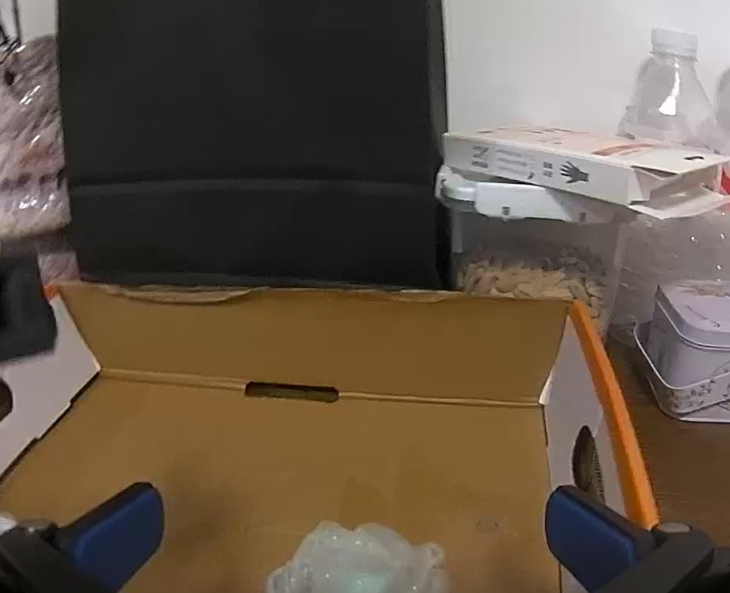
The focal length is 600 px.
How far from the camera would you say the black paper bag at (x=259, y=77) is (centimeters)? 31.9 cm
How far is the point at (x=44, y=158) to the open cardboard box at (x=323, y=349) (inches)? 9.7 in
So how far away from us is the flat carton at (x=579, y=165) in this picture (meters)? 0.284 m
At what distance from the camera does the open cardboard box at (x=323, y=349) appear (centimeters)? 34.1 cm
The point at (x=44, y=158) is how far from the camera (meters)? 0.376 m
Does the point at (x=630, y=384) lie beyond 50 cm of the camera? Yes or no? no
